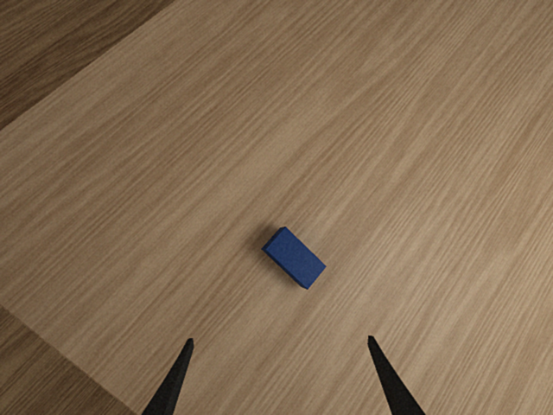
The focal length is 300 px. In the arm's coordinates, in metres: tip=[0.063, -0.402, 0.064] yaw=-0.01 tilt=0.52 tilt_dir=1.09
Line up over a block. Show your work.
Block: at (294, 258)
Where the gripper would land: (239, 293)
Error right in the image: about 0.050 m
Error up in the image: about 0.033 m
Image right, in the arm's axes = (cos(yaw), sin(yaw)) = (cos(-0.01), sin(-0.01)) = (1.000, -0.010)
Image up, in the arm's axes = (-sin(yaw), cos(yaw)) = (0.010, 1.000)
Move = error right * image right + error up * image up = 0.050 * (1.000, -0.010) + 0.033 * (0.010, 1.000) = (0.050, 0.033) m
New position = tip + move = (0.063, -0.402) + (0.050, 0.033) = (0.113, -0.369) m
Length of the move = sqrt(0.050^2 + 0.033^2) = 0.060 m
Lined up before the move (within 0.02 m)? 0.060 >= 0.02, so no
